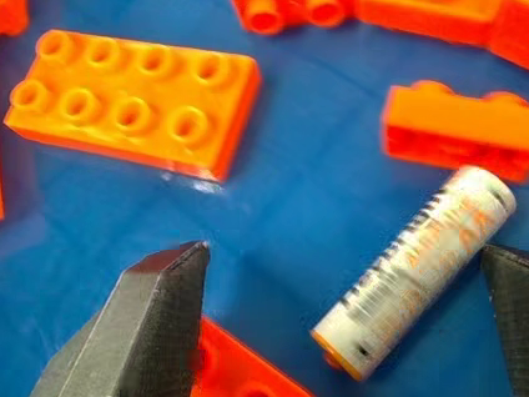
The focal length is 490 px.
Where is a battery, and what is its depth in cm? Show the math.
Position in the image: (436, 245)
Edges: (389, 247), (440, 293)
Size in the image = sqrt((440 - 389)^2 + (293 - 247)^2) = 69 px
Physical size ≈ 1.4 cm
Distance from the camera = focal length * physical size / size in the image = 490 * 1.4 / 69 = 9.9 cm
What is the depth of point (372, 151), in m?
0.120
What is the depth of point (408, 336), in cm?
10.3
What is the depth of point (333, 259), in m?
0.113
